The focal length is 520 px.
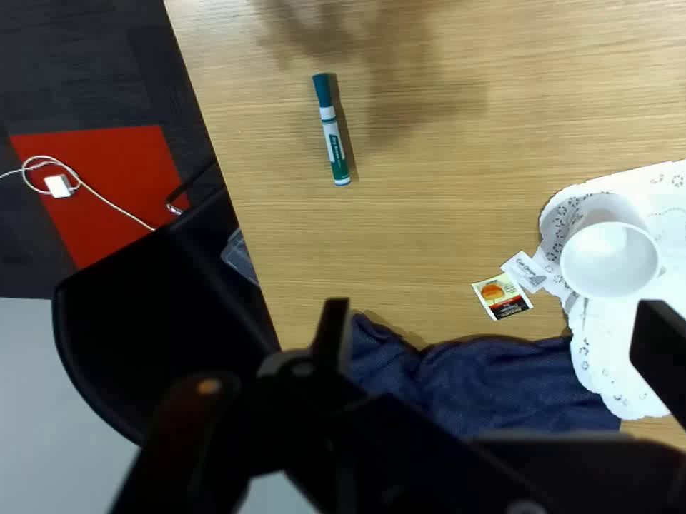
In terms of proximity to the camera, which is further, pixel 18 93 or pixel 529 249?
pixel 18 93

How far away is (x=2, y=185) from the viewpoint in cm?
199.0

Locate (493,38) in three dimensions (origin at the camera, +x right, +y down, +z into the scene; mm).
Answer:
(152, -221, 517)

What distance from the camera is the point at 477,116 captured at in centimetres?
56.5

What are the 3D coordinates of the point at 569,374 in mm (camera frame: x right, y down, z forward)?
(311, 162, 696)

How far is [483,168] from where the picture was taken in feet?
1.951

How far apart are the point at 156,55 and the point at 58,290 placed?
80.6cm

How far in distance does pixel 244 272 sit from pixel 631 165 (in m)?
0.770

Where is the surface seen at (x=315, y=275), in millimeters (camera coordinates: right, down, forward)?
(-38, 27, 764)

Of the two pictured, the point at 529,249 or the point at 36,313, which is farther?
the point at 36,313

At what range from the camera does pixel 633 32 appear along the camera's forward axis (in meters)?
0.474

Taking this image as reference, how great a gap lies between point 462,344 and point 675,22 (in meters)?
0.460

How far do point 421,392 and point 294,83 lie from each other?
0.463m

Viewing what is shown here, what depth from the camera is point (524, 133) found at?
1.827ft

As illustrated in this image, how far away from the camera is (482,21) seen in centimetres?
51.3

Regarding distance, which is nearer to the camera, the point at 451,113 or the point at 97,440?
the point at 451,113

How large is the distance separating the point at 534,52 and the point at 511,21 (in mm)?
38

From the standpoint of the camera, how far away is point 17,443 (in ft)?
4.949

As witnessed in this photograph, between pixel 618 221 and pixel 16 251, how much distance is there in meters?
2.270

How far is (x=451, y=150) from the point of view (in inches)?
23.46

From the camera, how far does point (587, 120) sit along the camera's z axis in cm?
52.9

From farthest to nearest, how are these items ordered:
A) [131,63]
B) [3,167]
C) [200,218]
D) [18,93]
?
[3,167] > [18,93] > [131,63] > [200,218]

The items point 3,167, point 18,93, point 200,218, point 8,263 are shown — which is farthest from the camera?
point 8,263
